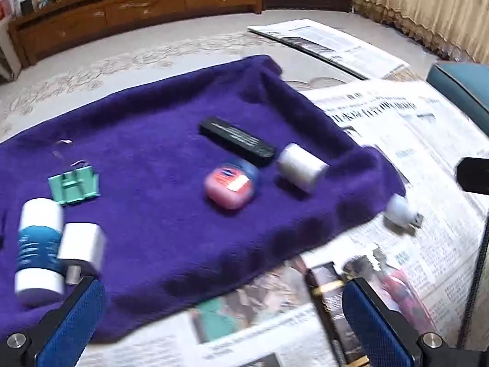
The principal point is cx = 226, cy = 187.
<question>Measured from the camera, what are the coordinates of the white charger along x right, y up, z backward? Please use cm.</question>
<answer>(-9.3, -3.0, -16.9)</answer>
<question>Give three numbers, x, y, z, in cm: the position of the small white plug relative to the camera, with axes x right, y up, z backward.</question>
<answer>(14.4, -1.0, -19.7)</answer>
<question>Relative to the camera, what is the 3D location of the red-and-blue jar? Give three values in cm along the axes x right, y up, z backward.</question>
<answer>(0.5, 1.1, -20.8)</answer>
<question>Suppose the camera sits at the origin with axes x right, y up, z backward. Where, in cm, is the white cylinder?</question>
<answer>(5.8, 2.7, -21.2)</answer>
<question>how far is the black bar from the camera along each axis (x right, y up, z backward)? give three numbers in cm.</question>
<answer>(1.1, 5.7, -25.3)</answer>
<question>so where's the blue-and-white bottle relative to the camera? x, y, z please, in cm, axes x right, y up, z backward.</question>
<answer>(-12.5, -3.2, -16.0)</answer>
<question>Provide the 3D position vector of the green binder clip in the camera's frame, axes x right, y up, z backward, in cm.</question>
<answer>(-12.8, 1.1, -21.8)</answer>
